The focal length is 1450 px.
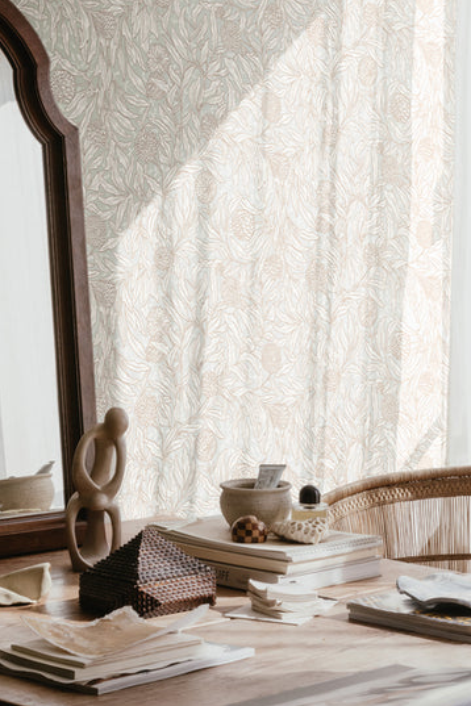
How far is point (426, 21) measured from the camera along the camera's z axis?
348 cm

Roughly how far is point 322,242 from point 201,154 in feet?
1.34

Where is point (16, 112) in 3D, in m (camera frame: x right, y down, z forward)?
(-0.40, -0.44, 2.63)

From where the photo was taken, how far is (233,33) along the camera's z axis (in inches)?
120

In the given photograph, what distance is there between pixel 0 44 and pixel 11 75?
0.06 m

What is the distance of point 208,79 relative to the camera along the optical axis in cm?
302

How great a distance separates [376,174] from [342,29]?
13.6 inches

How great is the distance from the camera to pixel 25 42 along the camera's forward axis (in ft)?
8.58

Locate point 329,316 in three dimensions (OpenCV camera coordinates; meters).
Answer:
(0.21, -0.08, 3.29)

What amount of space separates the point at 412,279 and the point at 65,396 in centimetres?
114

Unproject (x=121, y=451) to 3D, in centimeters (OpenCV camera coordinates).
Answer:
(-19, 16, 241)

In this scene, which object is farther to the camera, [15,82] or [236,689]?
[15,82]

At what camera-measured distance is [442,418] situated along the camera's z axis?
3.58m

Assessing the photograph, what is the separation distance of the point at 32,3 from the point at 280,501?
1057 millimetres

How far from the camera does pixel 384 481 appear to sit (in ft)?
9.45

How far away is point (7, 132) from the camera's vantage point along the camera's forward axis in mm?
2603

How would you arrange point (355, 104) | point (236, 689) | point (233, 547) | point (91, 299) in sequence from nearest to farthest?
point (236, 689), point (233, 547), point (91, 299), point (355, 104)

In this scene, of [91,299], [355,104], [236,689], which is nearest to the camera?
[236,689]

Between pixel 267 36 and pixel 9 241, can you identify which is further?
pixel 267 36

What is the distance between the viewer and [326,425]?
330 centimetres

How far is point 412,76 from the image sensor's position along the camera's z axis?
346 centimetres

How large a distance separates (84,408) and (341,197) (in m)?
0.94

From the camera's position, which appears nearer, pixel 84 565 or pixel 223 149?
pixel 84 565
